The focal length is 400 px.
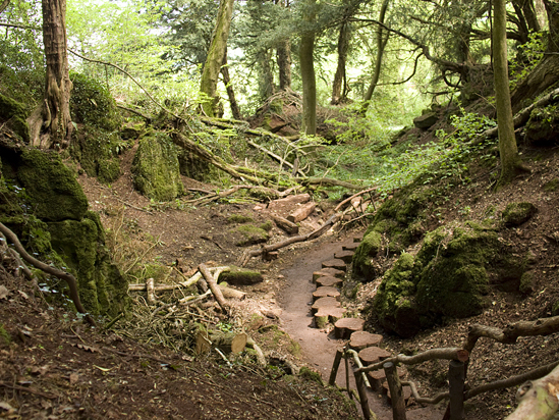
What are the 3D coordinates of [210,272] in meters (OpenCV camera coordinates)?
(-1.27, 1.14, 7.28)

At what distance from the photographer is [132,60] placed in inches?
535

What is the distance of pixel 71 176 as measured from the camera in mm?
4196

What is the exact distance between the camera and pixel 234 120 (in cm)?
1554

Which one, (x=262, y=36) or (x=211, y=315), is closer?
(x=211, y=315)

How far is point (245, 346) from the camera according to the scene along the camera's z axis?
16.0 ft

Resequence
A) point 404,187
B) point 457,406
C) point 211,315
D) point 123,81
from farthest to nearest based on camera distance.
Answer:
point 123,81
point 404,187
point 211,315
point 457,406

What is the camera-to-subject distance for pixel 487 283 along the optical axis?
16.3ft

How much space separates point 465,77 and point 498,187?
9237mm

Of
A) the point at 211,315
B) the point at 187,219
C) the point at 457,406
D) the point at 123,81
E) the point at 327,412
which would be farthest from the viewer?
the point at 123,81

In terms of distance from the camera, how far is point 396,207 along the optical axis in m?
7.81

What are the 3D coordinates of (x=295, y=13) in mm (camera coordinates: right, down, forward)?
(563, -6873, 13881)

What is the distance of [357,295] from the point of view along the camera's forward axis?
7.20m

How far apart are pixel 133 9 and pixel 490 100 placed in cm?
1275

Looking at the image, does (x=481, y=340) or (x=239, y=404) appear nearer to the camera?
(x=239, y=404)

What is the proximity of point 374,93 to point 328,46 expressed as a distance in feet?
11.9

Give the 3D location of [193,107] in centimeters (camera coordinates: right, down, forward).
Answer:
(-279, -334, 1287)

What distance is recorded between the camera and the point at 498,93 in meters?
5.85

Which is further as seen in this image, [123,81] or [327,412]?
[123,81]

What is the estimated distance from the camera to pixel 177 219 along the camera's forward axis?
9.82m

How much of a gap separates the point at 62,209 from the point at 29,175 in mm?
480

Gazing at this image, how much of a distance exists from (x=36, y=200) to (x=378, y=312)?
4.74 metres

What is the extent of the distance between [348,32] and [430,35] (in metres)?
4.80
